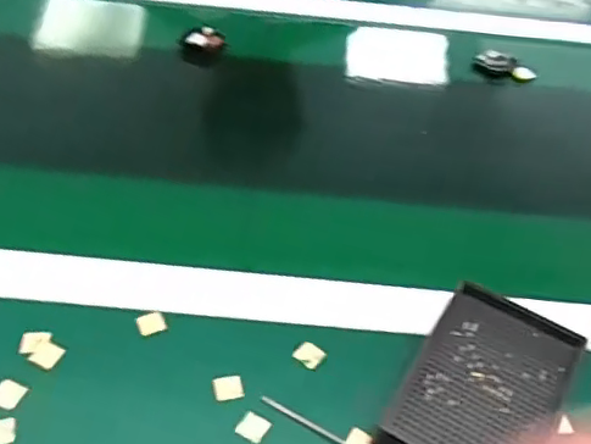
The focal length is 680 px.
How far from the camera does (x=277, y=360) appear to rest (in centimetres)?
44.4

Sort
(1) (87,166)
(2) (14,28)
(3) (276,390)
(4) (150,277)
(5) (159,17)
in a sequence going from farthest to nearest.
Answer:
(1) (87,166) > (5) (159,17) > (2) (14,28) > (4) (150,277) > (3) (276,390)

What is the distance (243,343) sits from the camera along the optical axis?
450mm

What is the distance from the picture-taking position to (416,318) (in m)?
0.456

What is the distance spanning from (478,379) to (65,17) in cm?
91.0

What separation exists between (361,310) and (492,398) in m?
0.101

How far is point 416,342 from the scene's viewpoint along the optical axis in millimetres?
445

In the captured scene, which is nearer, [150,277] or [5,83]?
[150,277]

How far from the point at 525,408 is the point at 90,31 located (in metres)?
0.942

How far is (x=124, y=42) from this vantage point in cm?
115.2

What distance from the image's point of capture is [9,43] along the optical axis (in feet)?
3.492

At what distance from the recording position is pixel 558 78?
0.743 metres

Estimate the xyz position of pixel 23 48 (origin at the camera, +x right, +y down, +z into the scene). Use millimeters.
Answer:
(-439, -280, 1083)

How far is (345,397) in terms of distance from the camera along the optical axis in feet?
1.394

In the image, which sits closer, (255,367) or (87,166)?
(255,367)

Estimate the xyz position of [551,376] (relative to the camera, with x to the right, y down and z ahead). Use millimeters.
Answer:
(162, 98, 438)

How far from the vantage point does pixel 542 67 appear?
0.742m

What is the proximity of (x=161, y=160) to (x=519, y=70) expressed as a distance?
2.482 ft

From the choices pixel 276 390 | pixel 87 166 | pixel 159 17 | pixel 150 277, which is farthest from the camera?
pixel 87 166

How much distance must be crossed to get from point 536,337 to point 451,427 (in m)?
0.097

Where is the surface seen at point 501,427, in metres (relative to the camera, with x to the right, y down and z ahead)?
(0.123, 0.123, 0.411)

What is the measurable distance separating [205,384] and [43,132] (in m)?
0.907

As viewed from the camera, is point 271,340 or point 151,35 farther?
point 151,35
